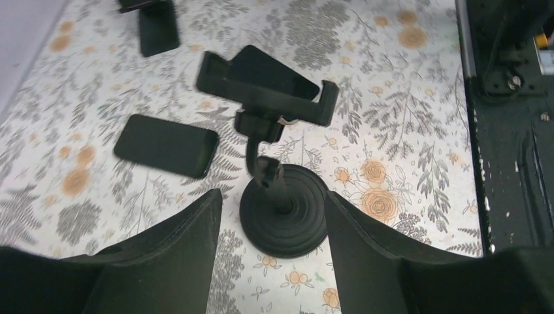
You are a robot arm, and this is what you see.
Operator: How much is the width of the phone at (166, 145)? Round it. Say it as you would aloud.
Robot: Seven centimetres.
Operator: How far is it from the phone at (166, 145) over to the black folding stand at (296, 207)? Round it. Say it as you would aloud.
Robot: Twenty centimetres.
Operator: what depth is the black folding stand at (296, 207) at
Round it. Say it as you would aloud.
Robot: Thirty-three centimetres.
